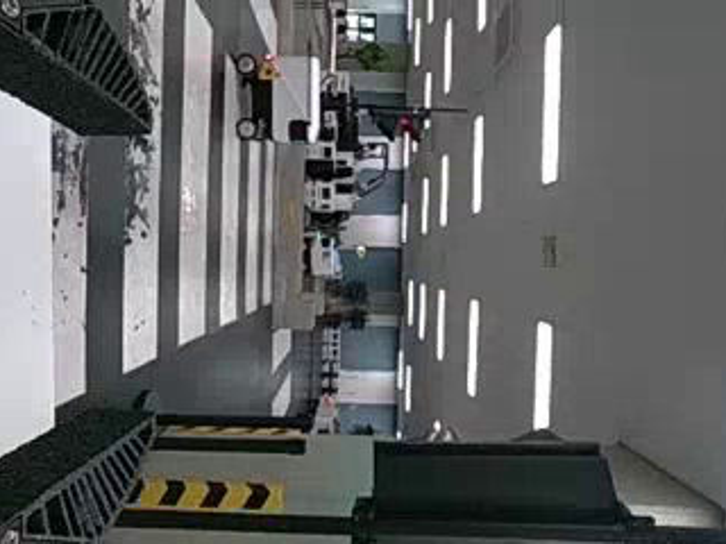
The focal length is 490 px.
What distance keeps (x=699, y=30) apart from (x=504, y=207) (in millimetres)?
3024

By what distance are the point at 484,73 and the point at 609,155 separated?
11.790 ft

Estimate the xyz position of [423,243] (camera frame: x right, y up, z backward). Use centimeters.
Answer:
(132.7, 63.8, -1114.6)

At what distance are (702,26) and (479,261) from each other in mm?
4087

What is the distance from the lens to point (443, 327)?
853.0cm

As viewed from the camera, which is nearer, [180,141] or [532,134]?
[180,141]

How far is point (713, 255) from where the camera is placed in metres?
2.276

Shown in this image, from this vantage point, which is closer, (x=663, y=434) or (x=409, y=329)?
(x=663, y=434)

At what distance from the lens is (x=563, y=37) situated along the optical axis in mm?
3966

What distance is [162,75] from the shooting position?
265.6 cm

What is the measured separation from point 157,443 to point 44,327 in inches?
73.97

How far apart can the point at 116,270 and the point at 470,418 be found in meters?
5.367

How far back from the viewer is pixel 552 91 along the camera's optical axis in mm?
4096

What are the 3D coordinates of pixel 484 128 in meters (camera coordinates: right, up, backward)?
(1.522, 1.823, -6.289)

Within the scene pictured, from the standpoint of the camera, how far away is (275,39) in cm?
614.9

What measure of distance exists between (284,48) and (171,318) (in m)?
4.860

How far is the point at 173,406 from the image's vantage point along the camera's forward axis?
9.786ft

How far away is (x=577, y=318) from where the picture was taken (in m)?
3.596

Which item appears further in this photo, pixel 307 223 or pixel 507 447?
pixel 307 223

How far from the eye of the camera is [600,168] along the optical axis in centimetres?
333.7

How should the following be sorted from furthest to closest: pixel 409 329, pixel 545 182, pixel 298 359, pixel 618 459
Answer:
pixel 409 329
pixel 298 359
pixel 545 182
pixel 618 459

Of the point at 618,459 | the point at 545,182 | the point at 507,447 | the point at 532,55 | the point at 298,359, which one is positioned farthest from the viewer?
the point at 298,359

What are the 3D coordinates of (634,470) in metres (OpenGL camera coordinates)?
(1.383, -1.017, -2.578)
